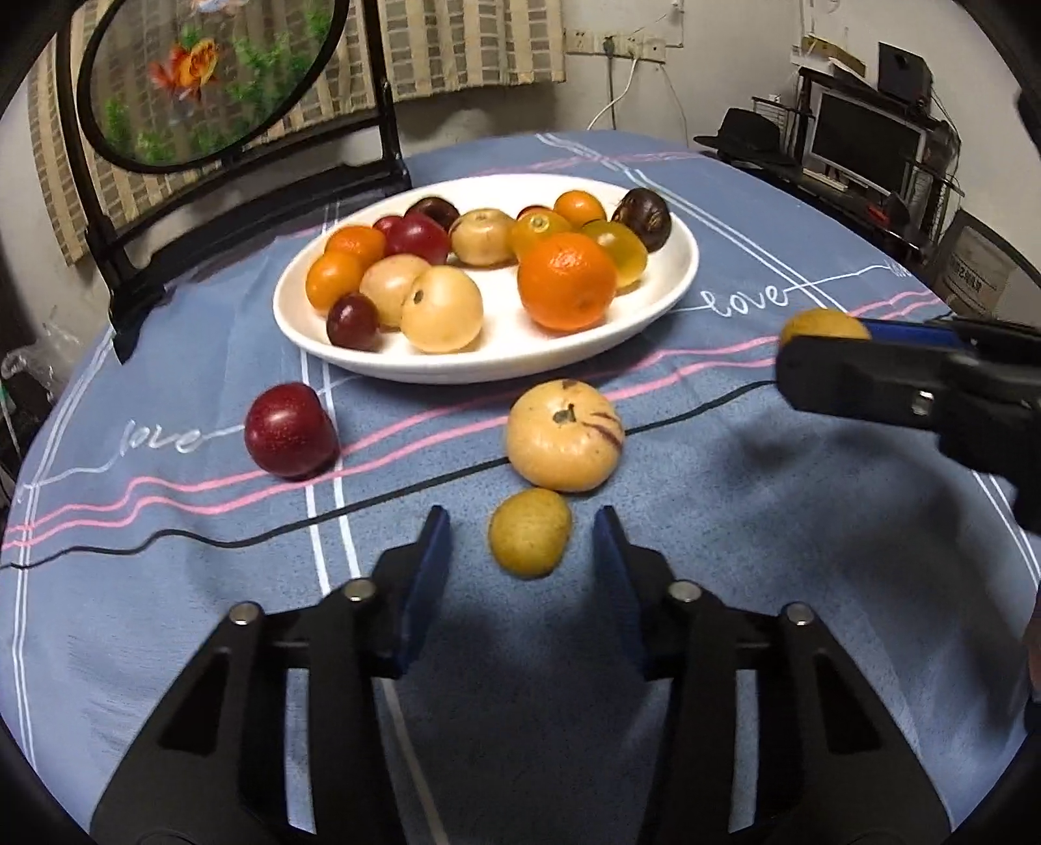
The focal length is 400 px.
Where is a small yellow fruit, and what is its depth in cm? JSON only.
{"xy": [531, 532], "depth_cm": 11.3}
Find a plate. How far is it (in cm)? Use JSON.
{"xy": [676, 286], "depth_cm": 16.4}
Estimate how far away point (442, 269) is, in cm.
16.5
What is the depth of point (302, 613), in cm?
7.4
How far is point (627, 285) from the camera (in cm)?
20.3
